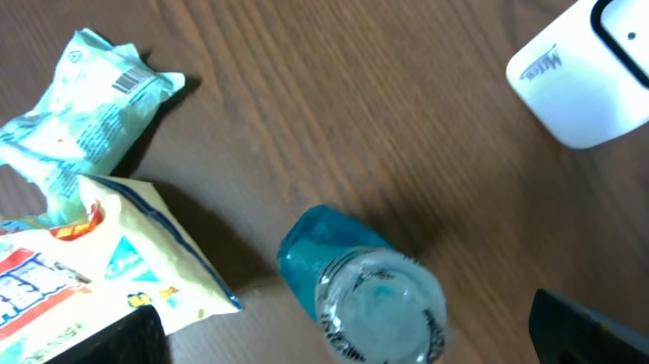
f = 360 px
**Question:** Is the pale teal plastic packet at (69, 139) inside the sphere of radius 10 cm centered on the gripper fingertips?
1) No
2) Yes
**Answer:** 1

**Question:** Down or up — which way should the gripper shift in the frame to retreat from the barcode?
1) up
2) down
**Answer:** 2

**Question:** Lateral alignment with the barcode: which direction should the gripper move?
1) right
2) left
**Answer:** 2

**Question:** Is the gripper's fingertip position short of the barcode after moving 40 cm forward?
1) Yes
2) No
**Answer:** 2

